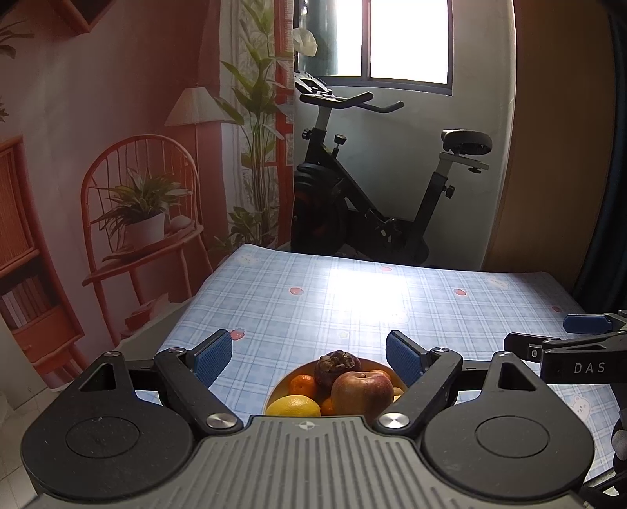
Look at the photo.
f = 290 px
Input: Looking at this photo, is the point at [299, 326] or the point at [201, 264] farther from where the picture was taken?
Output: point at [201, 264]
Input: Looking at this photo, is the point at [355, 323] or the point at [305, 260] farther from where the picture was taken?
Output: point at [305, 260]
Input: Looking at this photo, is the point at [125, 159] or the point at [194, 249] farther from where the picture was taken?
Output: point at [194, 249]
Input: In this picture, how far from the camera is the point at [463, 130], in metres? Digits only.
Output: 0.79
